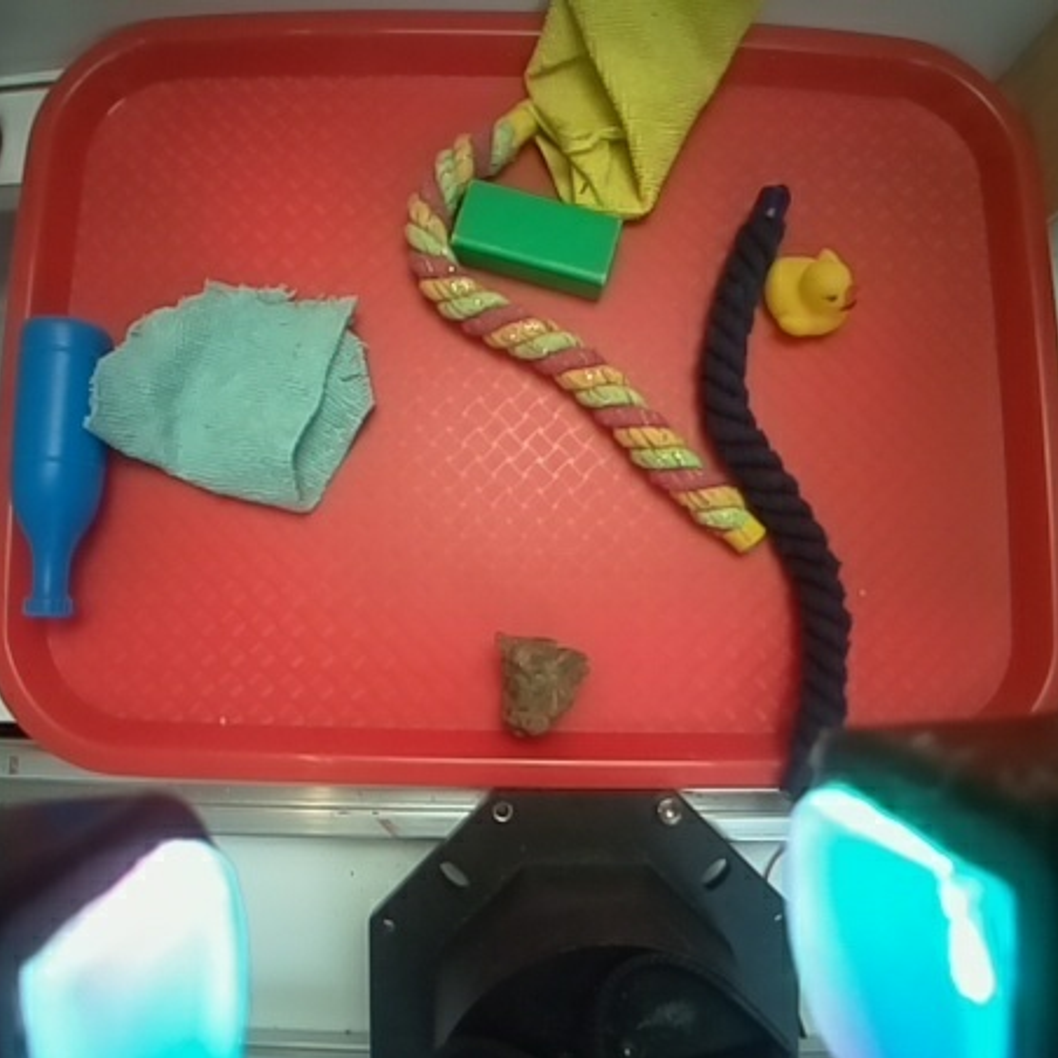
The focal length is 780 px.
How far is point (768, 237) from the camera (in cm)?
29.0
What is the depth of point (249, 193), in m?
0.30
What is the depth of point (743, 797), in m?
0.28
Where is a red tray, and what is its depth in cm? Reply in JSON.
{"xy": [396, 679], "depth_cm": 28.2}
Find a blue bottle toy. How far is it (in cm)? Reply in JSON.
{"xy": [55, 459], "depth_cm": 25.9}
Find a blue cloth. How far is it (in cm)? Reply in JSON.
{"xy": [237, 394], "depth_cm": 28.0}
